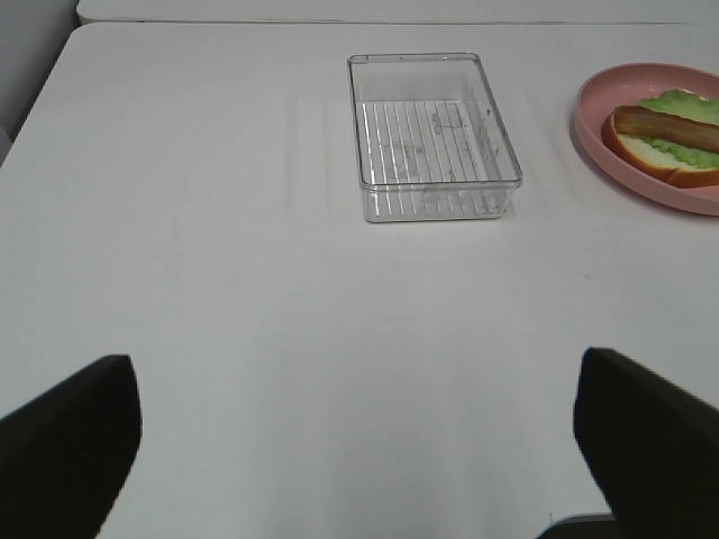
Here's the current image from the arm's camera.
<question>How far away from the viewer does point (66, 90) sit? Measure in cm.</question>
<answer>58.5 cm.</answer>
<question>Tell me the distance from the viewpoint to point (147, 166). Measure in cm.</question>
<answer>51.5 cm.</answer>
<question>Looking at this photo, what's the depth of point (261, 288)? Measure in cm.</question>
<answer>43.2 cm.</answer>
<question>Checking: how far is point (617, 285) from my camera right now? Measure in cm.</question>
<answer>44.5 cm.</answer>
<question>How far is point (147, 166) away from point (617, 285)? Measure in cm.</question>
<answer>42.0 cm.</answer>
<question>Give the depth of point (519, 283) relative to the camera. Measure in cm.</question>
<answer>44.3 cm.</answer>
